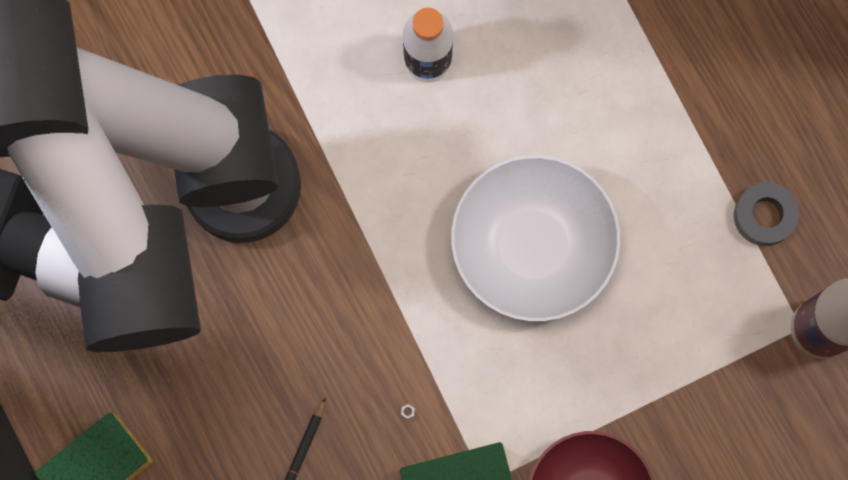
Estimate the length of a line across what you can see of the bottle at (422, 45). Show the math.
True size ≈ 4.9 cm
Edges: (403, 45), (452, 45)
Size in the image = 452 − 403 = 49 px
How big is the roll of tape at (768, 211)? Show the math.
True size ≈ 6.7 cm
Edges: (743, 237), (788, 191)
Size in the image = √((788 − 743)² + (237 − 191)²) = 64 px
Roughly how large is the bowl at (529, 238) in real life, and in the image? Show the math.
True size ≈ 16.8 cm
Edges: (451, 238), (619, 238)
Size in the image = 619 − 451 = 168 px
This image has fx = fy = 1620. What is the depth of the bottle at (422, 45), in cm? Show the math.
Distance = focal length × true size ÷ size in the image = 1620 × 4.9 ÷ 49 = 162.0 cm
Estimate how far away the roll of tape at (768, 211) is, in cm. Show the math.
Distance = focal length × true size ÷ size in the image = 1620 × 6.7 ÷ 64 = 169.6 cm
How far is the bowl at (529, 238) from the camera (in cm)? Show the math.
Distance = focal length × true size ÷ size in the image = 1620 × 16.8 ÷ 168 = 162.0 cm
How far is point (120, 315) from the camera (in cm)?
124.8
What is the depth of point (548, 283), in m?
1.651
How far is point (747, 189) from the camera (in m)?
1.654
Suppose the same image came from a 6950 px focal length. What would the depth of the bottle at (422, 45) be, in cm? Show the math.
Distance = focal length × true size ÷ size in the image = 6950 × 4.9 ÷ 49 = 695.0 cm
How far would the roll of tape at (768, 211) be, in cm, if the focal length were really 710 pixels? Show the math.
Distance = focal length × true size ÷ size in the image = 710 × 6.7 ÷ 64 = 74.3 cm
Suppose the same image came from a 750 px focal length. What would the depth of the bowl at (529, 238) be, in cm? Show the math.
Distance = focal length × true size ÷ size in the image = 750 × 16.8 ÷ 168 = 75.0 cm
